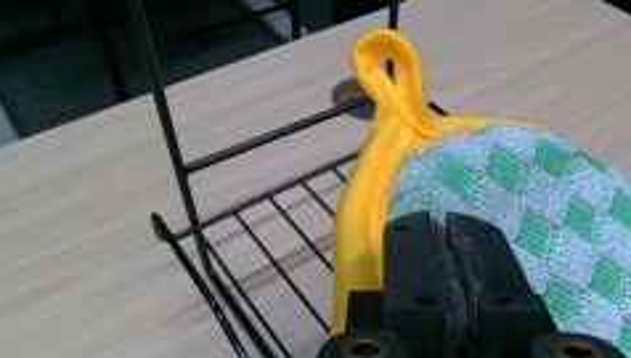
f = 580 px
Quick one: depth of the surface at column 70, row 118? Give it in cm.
143
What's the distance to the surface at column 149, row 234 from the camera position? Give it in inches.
12
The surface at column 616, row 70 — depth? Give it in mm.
399
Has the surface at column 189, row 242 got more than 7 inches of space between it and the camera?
yep
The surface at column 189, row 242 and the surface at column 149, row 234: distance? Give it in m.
0.02
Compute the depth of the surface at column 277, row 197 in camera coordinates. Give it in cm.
32
